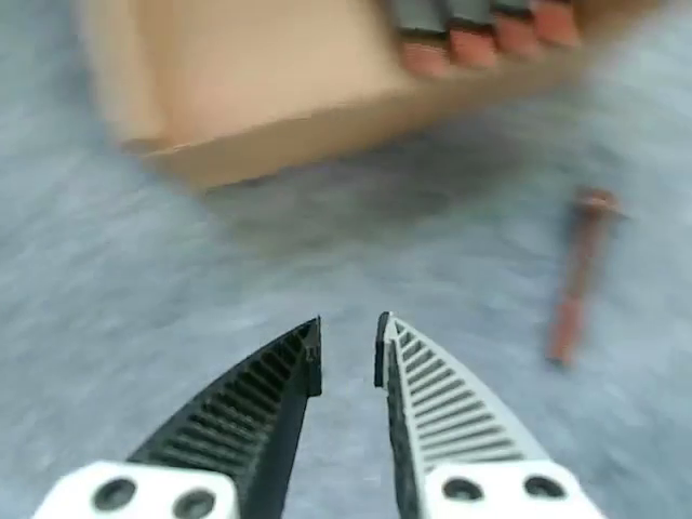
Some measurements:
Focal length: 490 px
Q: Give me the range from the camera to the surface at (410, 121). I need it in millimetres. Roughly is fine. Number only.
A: 190
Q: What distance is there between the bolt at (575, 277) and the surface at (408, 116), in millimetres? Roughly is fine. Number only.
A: 94
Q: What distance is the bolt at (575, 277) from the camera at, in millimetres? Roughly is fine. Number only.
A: 198
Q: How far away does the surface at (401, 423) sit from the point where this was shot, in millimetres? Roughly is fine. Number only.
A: 92
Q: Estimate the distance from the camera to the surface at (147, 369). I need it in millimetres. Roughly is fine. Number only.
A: 201
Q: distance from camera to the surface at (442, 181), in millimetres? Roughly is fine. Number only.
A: 206
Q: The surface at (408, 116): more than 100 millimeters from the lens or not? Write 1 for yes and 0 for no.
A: 1
